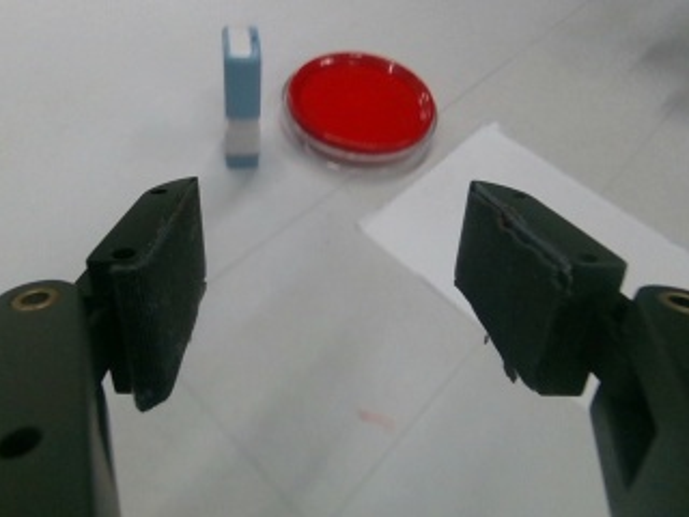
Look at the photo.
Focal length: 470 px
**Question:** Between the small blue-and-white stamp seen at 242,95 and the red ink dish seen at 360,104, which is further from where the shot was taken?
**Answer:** red ink dish

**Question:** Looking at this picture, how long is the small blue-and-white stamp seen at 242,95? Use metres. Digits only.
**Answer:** 0.060

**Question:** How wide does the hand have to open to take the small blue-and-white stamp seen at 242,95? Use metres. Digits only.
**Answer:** 0.014

